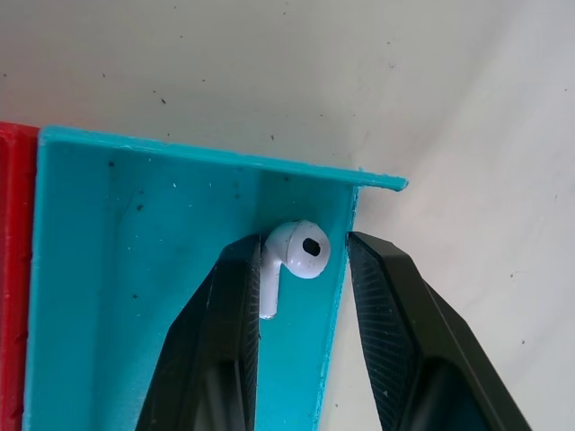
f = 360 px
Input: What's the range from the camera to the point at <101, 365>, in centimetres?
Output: 10.6 cm
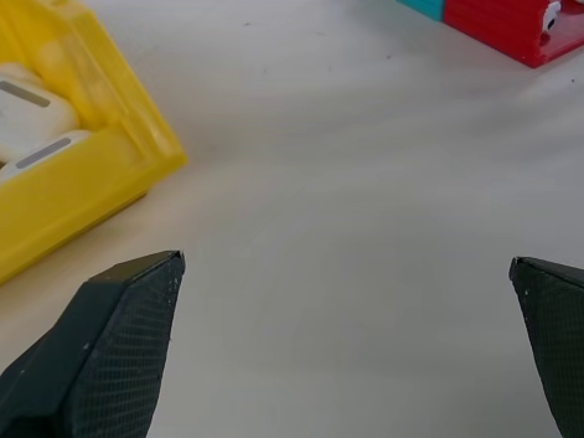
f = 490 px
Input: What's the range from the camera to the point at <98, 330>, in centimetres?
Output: 6.6 cm
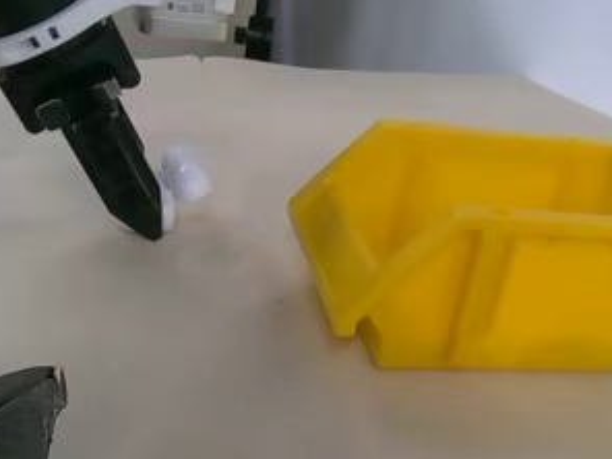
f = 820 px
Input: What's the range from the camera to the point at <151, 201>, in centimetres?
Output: 42.5 cm
